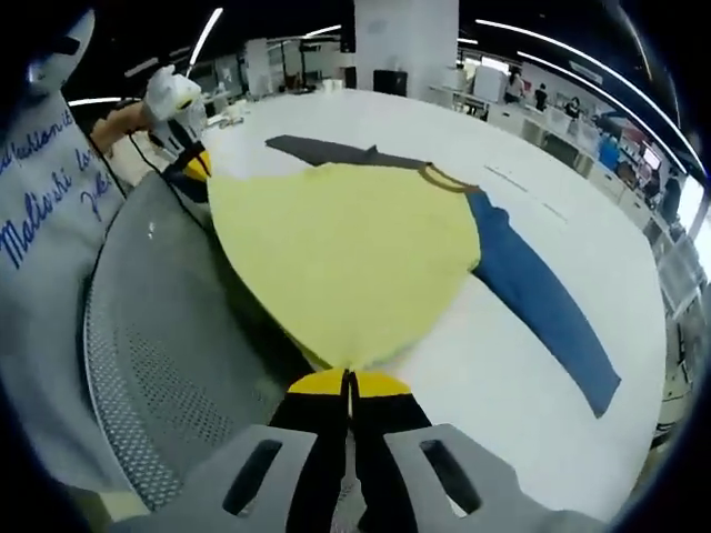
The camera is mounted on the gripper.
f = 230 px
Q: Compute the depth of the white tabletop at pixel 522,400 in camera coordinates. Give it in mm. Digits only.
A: 164
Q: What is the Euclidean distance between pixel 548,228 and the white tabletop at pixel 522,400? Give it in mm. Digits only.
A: 347
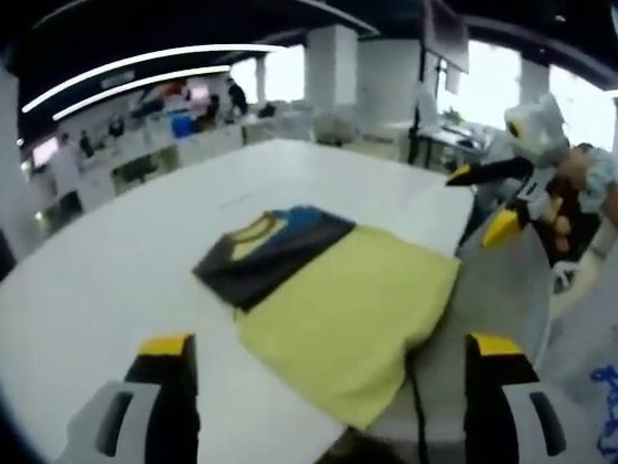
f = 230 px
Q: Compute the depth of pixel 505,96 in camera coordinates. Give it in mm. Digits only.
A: 2464
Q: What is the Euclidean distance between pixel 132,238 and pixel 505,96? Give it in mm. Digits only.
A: 4939
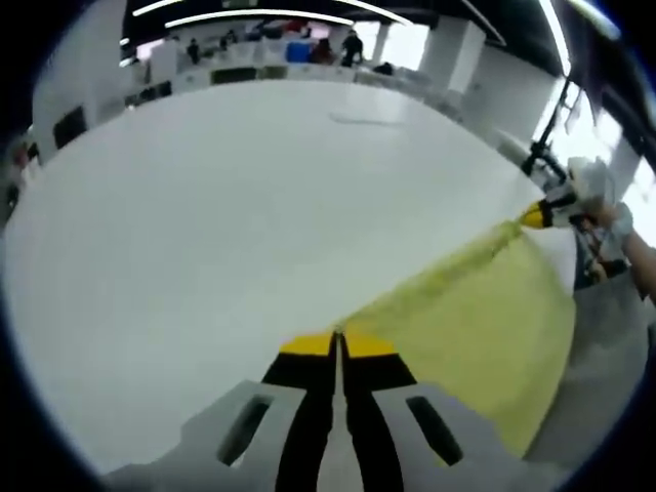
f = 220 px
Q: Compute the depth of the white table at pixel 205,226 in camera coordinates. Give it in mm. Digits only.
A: 179
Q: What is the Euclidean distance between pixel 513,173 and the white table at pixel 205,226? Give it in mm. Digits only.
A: 823
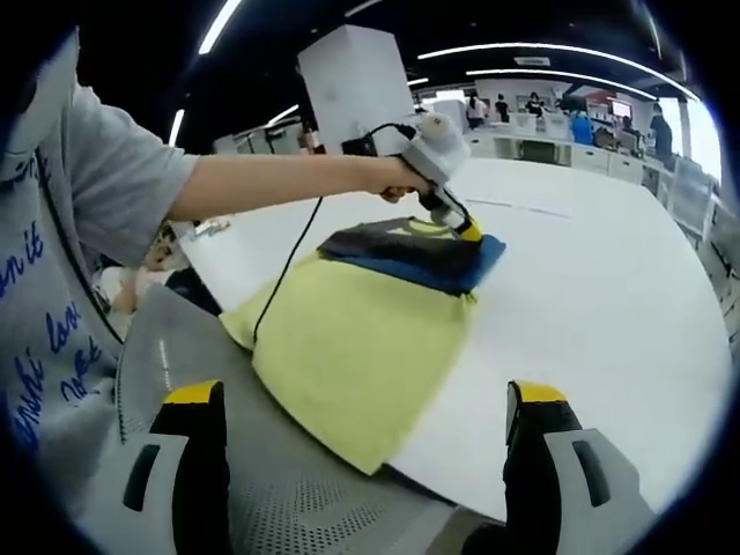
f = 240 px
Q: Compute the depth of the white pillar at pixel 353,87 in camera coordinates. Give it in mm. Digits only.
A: 2369
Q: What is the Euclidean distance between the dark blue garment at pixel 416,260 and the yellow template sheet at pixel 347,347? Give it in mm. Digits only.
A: 181
